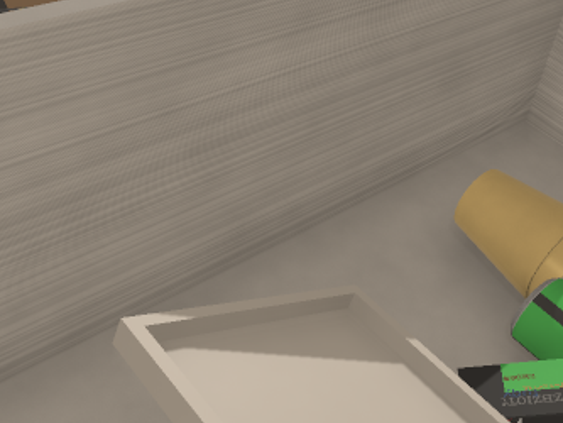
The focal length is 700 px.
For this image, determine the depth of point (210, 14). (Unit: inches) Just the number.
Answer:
14.5
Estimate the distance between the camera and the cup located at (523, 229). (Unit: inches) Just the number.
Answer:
18.3
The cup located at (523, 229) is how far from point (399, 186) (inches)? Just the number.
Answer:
5.6
